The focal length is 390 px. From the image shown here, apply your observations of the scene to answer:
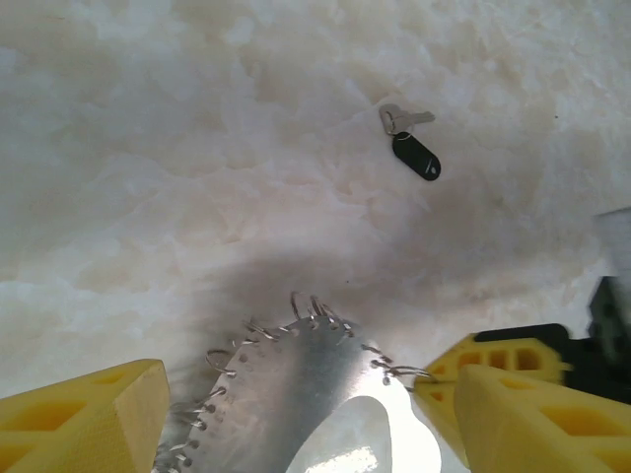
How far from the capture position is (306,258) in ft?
0.808

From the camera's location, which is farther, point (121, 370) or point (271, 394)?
point (271, 394)

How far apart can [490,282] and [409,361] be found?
0.337 ft

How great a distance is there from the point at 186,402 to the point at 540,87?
421 millimetres

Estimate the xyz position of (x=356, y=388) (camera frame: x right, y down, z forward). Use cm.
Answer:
(2.3, 7.3, 19.0)

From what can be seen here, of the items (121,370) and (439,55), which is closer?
(121,370)

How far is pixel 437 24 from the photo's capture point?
0.332 metres

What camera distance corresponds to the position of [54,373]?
181 millimetres

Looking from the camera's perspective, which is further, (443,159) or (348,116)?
(443,159)

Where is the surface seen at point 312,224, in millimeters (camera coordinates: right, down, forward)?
(2, -10, 252)

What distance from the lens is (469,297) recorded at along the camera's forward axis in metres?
0.301

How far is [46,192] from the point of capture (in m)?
0.191

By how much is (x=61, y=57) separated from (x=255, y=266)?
15.2cm

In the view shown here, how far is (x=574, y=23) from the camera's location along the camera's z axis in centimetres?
43.0

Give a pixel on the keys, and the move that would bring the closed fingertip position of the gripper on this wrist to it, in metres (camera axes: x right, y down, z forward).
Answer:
(413, 148), offset (0.079, -0.104, 0.200)

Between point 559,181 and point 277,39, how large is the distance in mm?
299

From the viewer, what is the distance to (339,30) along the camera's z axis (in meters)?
0.285

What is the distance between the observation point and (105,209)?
201 mm
